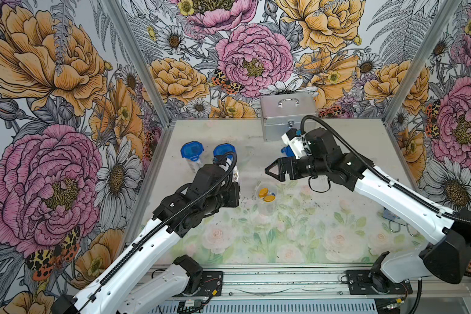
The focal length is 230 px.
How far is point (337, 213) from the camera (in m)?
0.910
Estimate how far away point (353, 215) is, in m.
0.906
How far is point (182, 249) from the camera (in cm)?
82.1
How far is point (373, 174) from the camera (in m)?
0.504
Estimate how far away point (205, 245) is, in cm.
83.7
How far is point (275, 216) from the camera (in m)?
0.903
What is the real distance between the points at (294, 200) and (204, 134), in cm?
56.5
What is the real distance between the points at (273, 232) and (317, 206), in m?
0.205
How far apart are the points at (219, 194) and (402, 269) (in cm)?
49.8
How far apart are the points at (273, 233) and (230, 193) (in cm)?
31.8
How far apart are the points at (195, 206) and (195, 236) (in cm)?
41.0
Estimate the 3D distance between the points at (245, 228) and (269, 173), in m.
0.313
